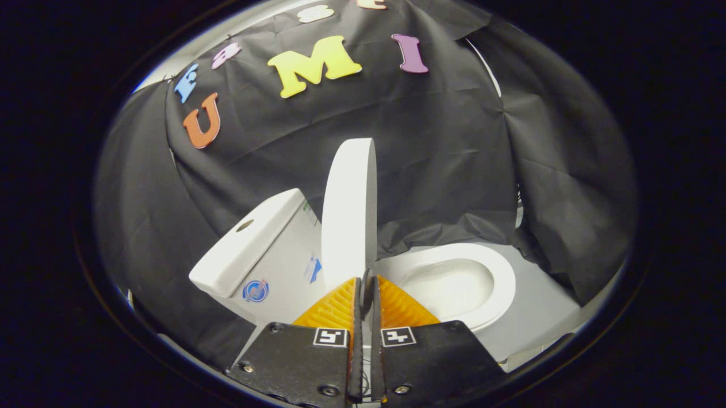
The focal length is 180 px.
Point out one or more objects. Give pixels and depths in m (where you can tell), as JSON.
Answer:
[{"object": "toilet lid", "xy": [350, 212], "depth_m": 0.146}, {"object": "pale floor", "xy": [539, 317]}, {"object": "cistern", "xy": [261, 255], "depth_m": 0.263}, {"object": "bowl", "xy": [451, 286]}, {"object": "seat", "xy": [499, 277], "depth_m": 0.346}]

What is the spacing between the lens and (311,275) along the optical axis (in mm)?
392

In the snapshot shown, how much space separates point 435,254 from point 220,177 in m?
1.173

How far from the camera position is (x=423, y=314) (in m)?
0.085

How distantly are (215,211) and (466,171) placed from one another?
162.7cm

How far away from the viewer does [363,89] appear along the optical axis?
0.708m

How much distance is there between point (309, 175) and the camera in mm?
927

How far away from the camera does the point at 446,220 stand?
3.736 feet

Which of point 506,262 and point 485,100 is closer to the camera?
point 506,262

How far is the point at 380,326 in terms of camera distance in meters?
0.075

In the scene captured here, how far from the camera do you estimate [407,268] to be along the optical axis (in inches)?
18.95

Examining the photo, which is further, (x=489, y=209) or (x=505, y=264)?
(x=489, y=209)

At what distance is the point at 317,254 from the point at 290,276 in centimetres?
14.6

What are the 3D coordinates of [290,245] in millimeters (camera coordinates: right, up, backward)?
(-167, -96, -361)

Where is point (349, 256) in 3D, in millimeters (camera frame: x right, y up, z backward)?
(-15, -44, -138)

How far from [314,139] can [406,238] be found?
3.075ft

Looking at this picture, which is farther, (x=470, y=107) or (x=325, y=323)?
(x=470, y=107)

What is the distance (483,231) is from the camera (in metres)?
1.048
